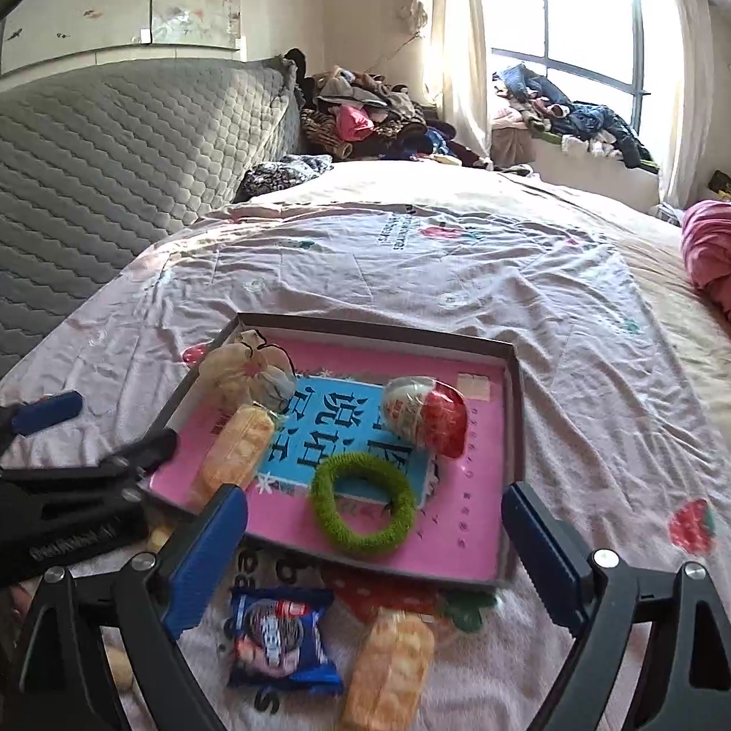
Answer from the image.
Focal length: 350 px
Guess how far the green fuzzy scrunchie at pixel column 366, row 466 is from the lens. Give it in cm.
24.5 cm.
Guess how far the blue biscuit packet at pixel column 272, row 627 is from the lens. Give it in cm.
16.4 cm.
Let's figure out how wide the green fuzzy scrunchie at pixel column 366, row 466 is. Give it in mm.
65 mm.
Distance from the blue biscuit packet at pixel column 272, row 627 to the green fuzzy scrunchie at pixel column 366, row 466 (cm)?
12.8 cm.
